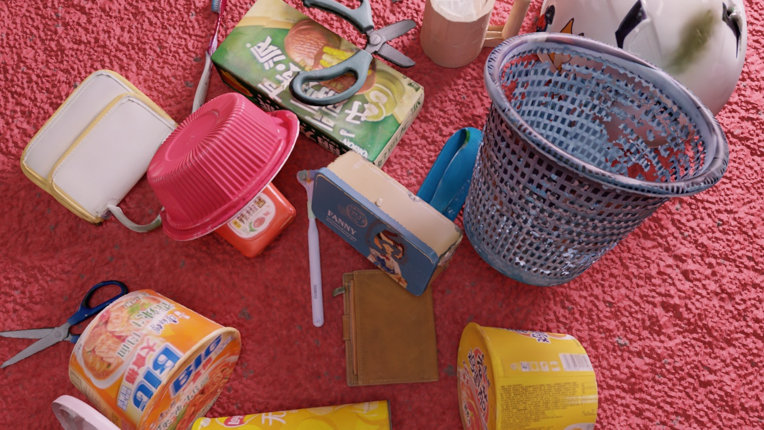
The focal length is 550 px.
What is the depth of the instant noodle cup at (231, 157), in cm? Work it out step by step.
Edge pixels: (167, 235), (291, 111)
True size across the view ≈ 19.0 cm
Size in pixels = √((291 − 167)² + (235 − 111)²) = 175 px
Depth = focal length × true size ÷ size in pixels = 550 × 19.0 ÷ 175 = 59.7 cm
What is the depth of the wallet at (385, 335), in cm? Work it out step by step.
Edge pixels: (380, 270), (380, 384)
True size across the view ≈ 13.2 cm
Size in pixels = 384 − 270 = 114 px
Depth = focal length × true size ÷ size in pixels = 550 × 13.2 ÷ 114 = 63.7 cm
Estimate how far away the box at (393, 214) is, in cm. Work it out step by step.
Edge pixels: (309, 170), (440, 271)
True size across the view ≈ 18.6 cm
Size in pixels = √((440 − 309)² + (271 − 170)²) = 165 px
Depth = focal length × true size ÷ size in pixels = 550 × 18.6 ÷ 165 = 62.0 cm
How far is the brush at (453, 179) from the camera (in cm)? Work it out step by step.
Edge pixels: (480, 130), (434, 209)
True size across the view ≈ 10.7 cm
Size in pixels = √((480 − 434)² + (209 − 130)²) = 91 px
Depth = focal length × true size ÷ size in pixels = 550 × 10.7 ÷ 91 = 64.7 cm
